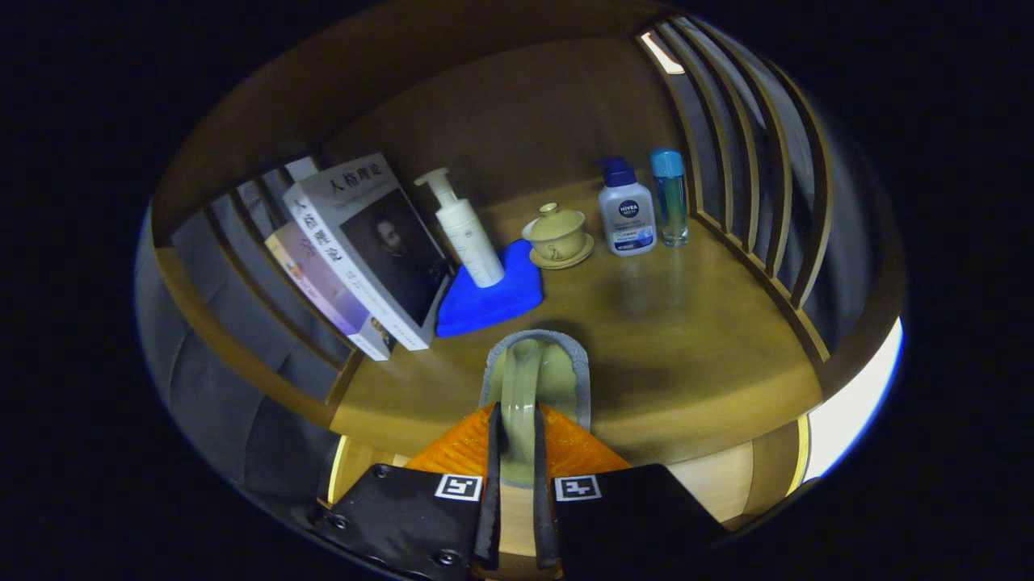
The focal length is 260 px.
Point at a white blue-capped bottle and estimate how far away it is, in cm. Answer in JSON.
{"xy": [626, 198], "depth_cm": 24.4}
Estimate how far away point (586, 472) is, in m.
0.074
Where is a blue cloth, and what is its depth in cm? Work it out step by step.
Pixel: (475, 307)
Edges: (439, 313), (538, 268)
Span in the image = sqrt((538 - 439)**2 + (313 - 268)**2) = 109 px
Real span ~ 13.2 cm
Distance from the camera = focal length * real span / span in the image = 260 * 13.2 / 109 = 31.5 cm
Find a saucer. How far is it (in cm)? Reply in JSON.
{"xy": [579, 257], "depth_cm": 30.9}
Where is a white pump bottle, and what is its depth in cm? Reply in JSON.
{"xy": [457, 216], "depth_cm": 27.0}
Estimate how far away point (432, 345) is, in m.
0.299
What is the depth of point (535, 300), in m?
0.284
